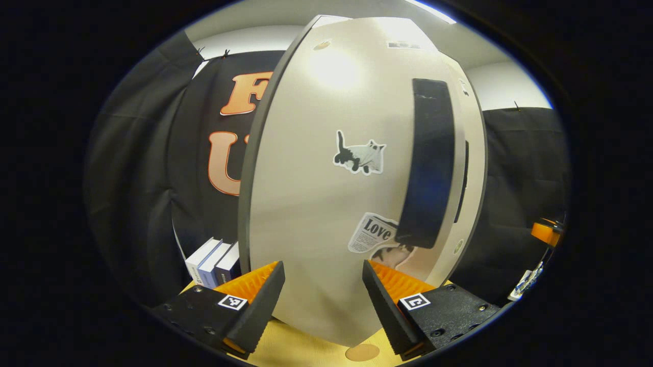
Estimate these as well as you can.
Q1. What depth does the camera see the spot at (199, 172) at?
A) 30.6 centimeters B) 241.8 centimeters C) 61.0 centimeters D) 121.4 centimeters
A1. C

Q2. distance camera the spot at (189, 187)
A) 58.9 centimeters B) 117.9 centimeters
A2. A

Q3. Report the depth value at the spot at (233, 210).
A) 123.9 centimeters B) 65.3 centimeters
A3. B

